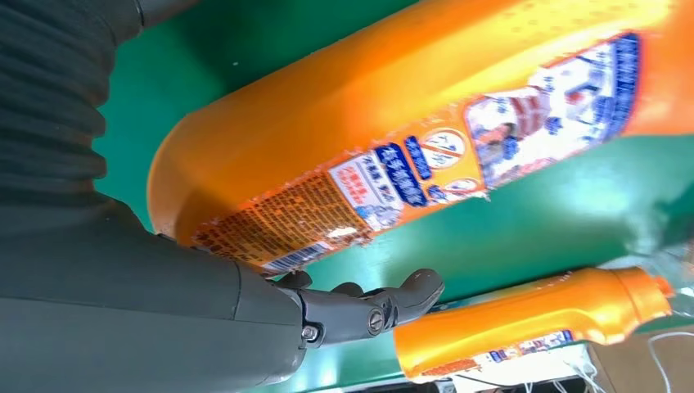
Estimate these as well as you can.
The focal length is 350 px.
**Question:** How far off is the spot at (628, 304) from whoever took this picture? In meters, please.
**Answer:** 0.320 meters

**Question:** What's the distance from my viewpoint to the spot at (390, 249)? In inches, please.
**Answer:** 11.6 inches

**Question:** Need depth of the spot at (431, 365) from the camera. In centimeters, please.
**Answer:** 38.1 centimeters

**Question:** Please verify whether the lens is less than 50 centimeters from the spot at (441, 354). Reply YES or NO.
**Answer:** YES

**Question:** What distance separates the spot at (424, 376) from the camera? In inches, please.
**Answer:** 15.5 inches

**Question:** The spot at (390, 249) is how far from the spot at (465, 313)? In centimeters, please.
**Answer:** 14.1 centimeters

